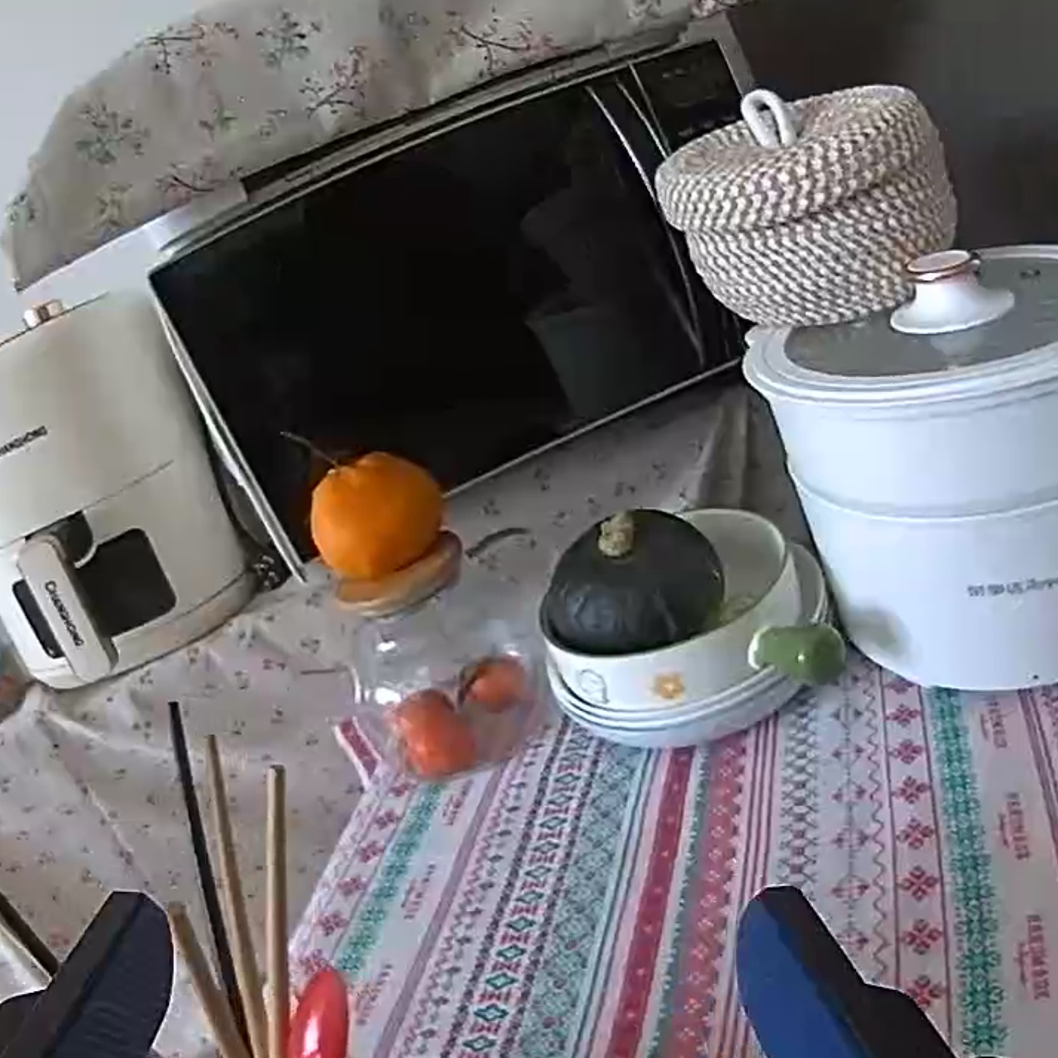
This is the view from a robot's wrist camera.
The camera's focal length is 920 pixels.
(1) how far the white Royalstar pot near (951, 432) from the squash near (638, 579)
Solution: approx. 19 centimeters
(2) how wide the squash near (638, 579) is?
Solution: approx. 10 centimeters
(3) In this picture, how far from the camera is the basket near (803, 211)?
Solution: approx. 38 centimeters
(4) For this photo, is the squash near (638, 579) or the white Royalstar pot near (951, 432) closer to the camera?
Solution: the white Royalstar pot
